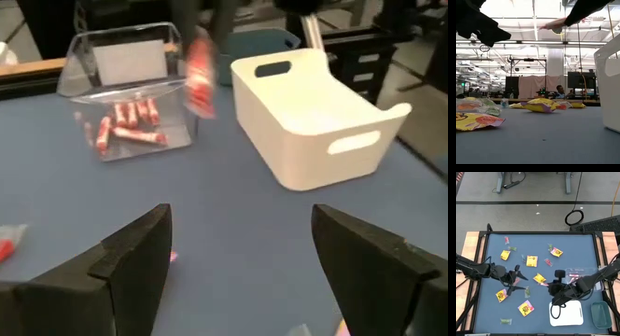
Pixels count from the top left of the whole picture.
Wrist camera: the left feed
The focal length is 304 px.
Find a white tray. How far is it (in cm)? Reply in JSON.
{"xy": [315, 117], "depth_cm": 43.0}
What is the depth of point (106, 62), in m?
0.51
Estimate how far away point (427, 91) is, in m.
2.14
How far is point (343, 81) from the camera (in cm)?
67.3
